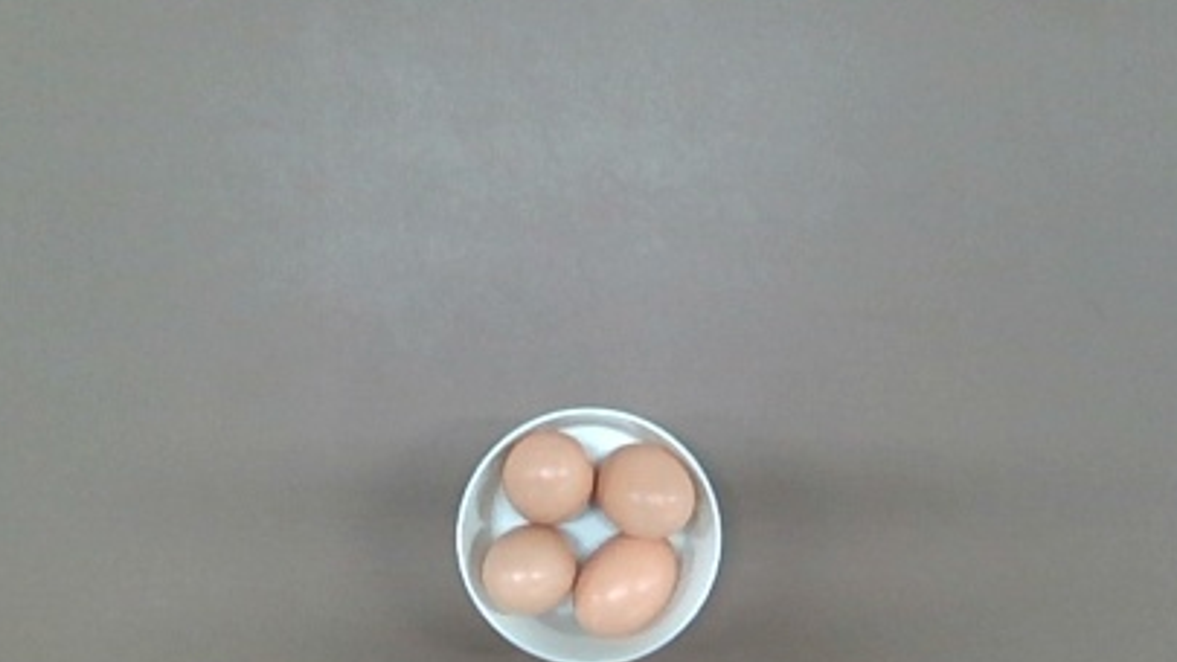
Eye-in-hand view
**Please report the distance between the lens and the topmost egg at (547, 474).**
19.6 inches.

**Please report the distance between the lens and the bowl.**
20.8 inches.

**Edge to edge, how wide is the topmost egg at (547, 474)?**
1.7 inches.

